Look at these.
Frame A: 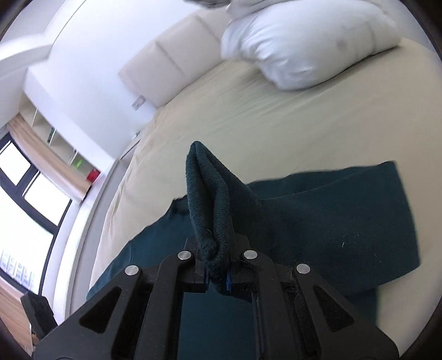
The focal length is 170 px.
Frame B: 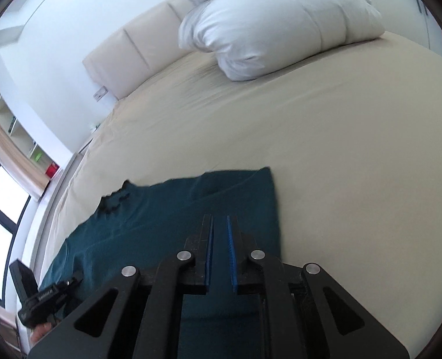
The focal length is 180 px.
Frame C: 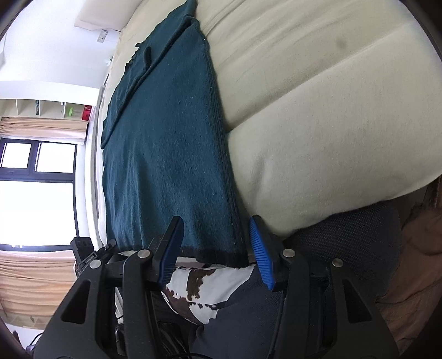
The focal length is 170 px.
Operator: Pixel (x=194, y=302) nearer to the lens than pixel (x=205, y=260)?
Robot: no
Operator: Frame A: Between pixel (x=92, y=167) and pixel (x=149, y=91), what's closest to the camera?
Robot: Pixel (x=149, y=91), I think.
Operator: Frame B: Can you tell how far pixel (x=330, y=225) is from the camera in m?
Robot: About 0.14 m.
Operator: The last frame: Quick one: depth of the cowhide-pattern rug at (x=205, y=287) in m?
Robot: The depth is 0.26 m.
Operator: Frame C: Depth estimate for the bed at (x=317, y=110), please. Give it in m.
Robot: It's roughly 0.10 m from the lens.
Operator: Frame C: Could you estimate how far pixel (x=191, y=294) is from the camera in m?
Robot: Estimated at 0.28 m.
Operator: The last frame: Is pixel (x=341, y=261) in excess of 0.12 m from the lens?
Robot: no
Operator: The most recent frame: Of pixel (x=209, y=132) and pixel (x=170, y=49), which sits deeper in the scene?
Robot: It's pixel (x=170, y=49).
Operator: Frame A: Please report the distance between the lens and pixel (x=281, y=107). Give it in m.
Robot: Looks like 0.41 m.
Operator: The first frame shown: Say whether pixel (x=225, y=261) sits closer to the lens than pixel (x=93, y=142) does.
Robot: yes
